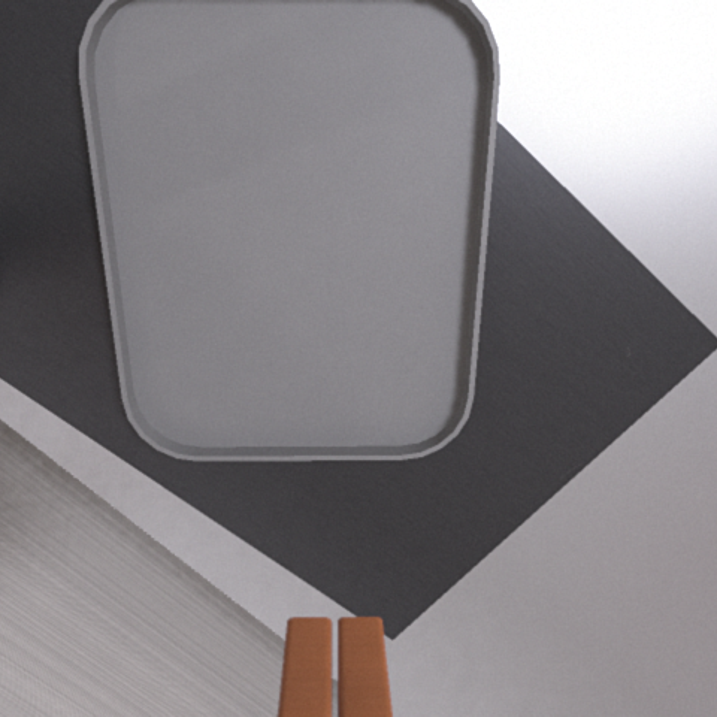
(1) How far does the tray seen at x=293, y=220 sit to either side of the jaws? Report lengths in inches. Number only. Count right as positive.
Solution: -1.0
(2) Please estimate how far the tray seen at x=293, y=220 lies ahead of the gripper tips along its pointing axis. Report lengths in inches. Number only.
Solution: 11.8
(3) Give the horizontal offset in the image from the fingertips to the spot at pixel x=287, y=421. Report lengths in inches. Number only. Use signs: + is right.
Solution: -1.3
(4) Compute the depth of the spot at pixel x=287, y=421 in camera coordinates. Report lengths in inches. Number only.
Solution: 17.1
(5) How far do I need to slide sideways to line up with the spot at pixel x=708, y=333? Report lengths in inches. Number only. Positive means right.
Solution: 10.3
(6) Ignoring left-right and up-down, how far ahead of the fingers along the tool axis is the spot at pixel x=266, y=266? Report lengths in inches. Number only.
Solution: 11.8
